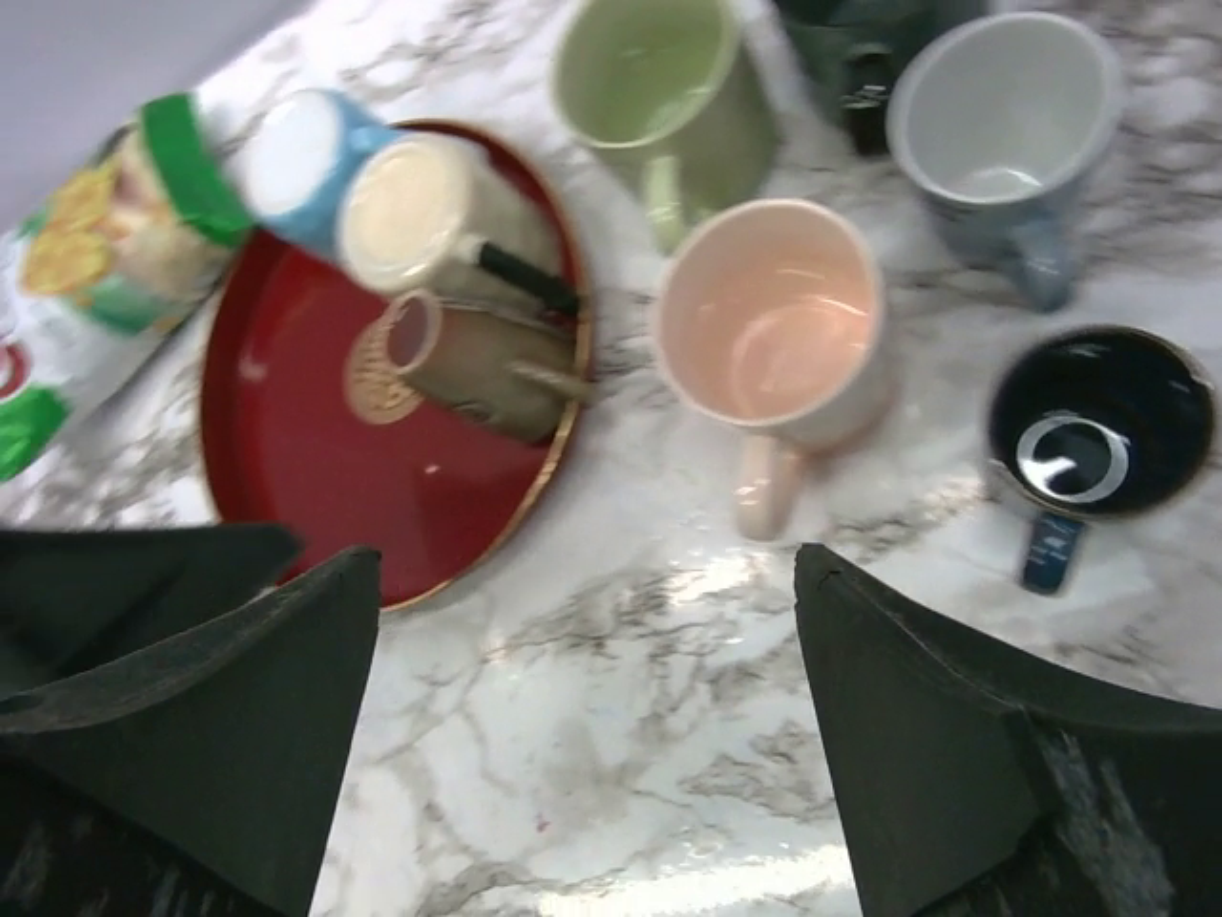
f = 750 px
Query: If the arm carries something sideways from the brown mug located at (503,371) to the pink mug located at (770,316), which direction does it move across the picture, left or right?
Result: right
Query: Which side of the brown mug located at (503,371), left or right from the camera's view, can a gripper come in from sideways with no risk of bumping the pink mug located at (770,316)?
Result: left
